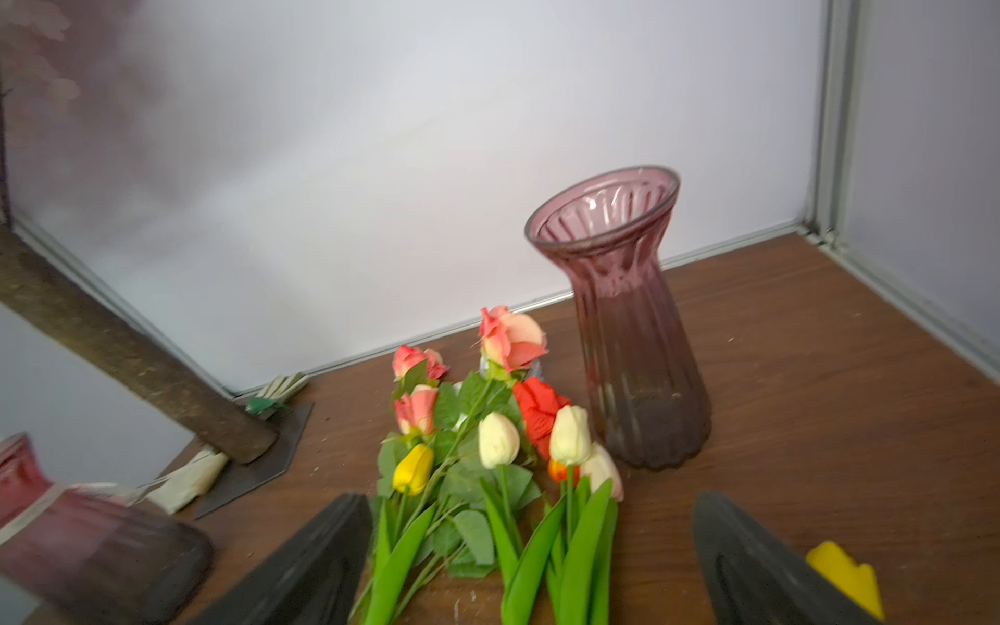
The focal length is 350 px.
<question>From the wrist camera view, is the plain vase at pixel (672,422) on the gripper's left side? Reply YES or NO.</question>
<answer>NO.</answer>
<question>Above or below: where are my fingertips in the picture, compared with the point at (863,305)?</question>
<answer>Below.</answer>
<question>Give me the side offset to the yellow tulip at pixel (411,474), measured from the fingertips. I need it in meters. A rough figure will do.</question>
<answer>Left by 0.12 meters.</answer>
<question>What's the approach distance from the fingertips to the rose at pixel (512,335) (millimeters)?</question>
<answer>263 millimeters.</answer>
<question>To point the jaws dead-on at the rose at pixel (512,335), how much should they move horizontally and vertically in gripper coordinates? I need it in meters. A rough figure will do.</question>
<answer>Left by 0.01 meters and down by 0.10 meters.</answer>
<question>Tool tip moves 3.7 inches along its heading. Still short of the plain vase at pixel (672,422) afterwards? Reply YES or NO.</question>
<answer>YES.</answer>
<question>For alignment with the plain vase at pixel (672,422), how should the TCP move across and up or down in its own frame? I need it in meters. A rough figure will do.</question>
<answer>Right by 0.12 meters and down by 0.10 meters.</answer>
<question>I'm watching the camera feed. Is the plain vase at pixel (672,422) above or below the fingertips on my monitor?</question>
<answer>Above.</answer>
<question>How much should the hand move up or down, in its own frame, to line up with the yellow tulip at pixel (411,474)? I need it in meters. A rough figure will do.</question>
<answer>Down by 0.22 meters.</answer>
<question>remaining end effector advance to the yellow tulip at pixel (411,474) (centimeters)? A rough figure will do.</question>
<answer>20 centimeters.</answer>
